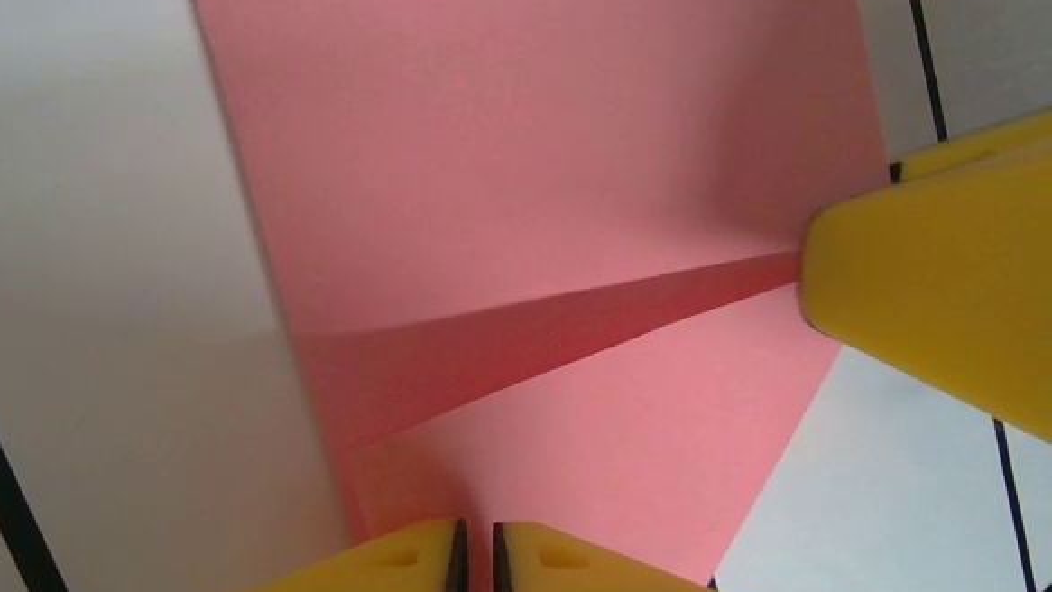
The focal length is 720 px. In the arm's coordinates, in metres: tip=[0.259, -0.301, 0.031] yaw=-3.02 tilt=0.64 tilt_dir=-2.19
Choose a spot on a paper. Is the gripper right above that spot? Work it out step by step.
Paper: at (533, 80)
Spot straight below the gripper: (420, 509)
Error right in the image: about 0.021 m
Error up in the image: about 0.071 m
Image right, in the arm's axes = (cos(yaw), sin(yaw)) = (cos(-3.02), sin(-3.02)) = (-0.993, -0.121)
Image up, in the arm's axes = (-sin(yaw), cos(yaw)) = (0.121, -0.993)
Move = error right * image right + error up * image up = 0.021 * (-0.993, -0.121) + 0.071 * (0.121, -0.993) = (-0.012, -0.073) m
New position = tip + move = (0.259, -0.301) + (-0.012, -0.073) = (0.247, -0.374) m
Length of the move = sqrt((-0.012)^2 + (-0.073)^2) = 0.074 m
Lined up (within 0.02 m)? 0.074 >= 0.02, so no
